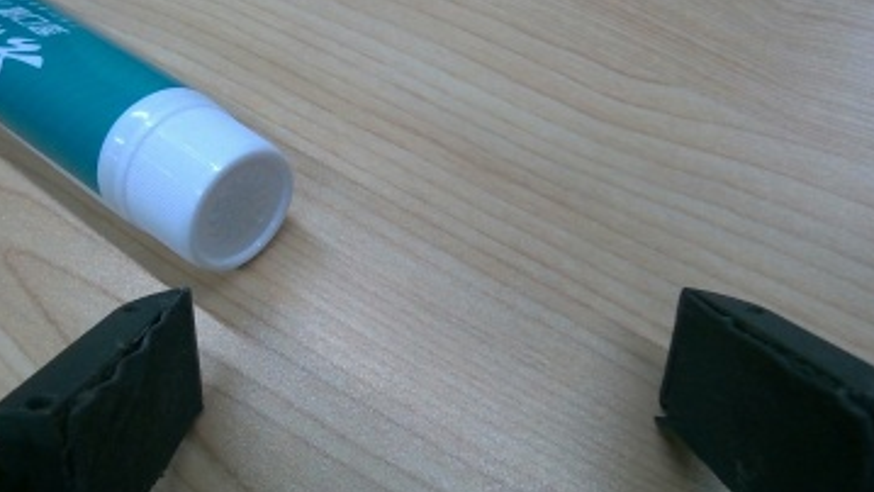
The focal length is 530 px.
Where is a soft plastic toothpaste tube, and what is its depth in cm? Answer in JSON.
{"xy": [174, 164], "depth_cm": 9.1}
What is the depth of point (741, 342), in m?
0.069
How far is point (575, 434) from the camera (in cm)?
9.6
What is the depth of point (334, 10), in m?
0.152
